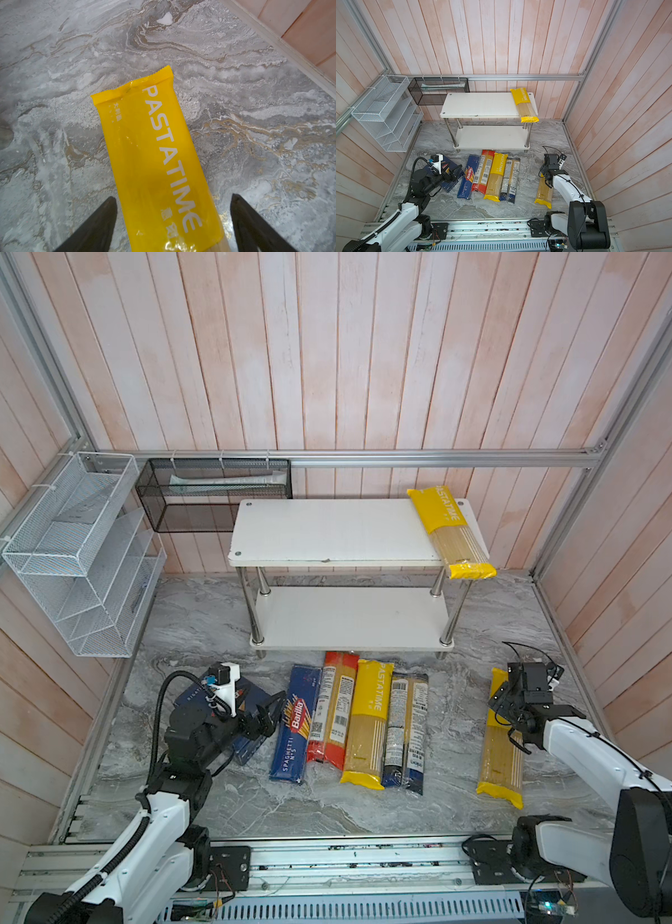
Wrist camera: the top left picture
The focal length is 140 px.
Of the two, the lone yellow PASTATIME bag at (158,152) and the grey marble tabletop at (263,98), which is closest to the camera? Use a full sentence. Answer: Between the lone yellow PASTATIME bag at (158,152) and the grey marble tabletop at (263,98), the one that comes first in depth is the lone yellow PASTATIME bag.
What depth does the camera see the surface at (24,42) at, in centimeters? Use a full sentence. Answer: In this image, the depth of the surface at (24,42) is roughly 20.2 cm.
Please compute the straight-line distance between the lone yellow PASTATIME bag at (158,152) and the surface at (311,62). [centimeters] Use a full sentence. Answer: Between the lone yellow PASTATIME bag at (158,152) and the surface at (311,62), the distance is 22.8 cm.
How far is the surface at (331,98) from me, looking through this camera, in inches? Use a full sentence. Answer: The z-distance from the camera to the surface at (331,98) is 5.9 in.
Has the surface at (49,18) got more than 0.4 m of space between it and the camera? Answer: nope
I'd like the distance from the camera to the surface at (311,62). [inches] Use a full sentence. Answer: The range from the camera to the surface at (311,62) is 7.0 in.
